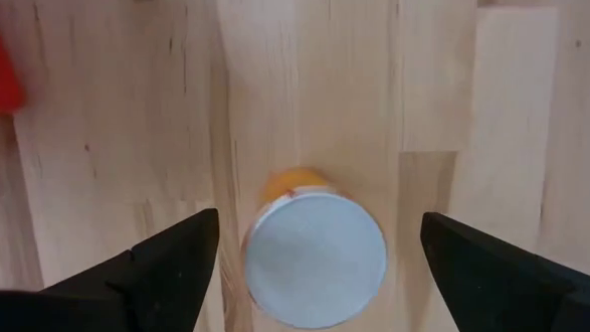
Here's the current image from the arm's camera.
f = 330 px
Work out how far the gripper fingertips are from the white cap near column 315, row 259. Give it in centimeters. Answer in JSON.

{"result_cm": 1.2}

